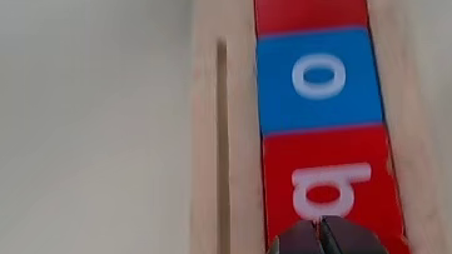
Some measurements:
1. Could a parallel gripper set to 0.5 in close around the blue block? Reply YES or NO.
NO
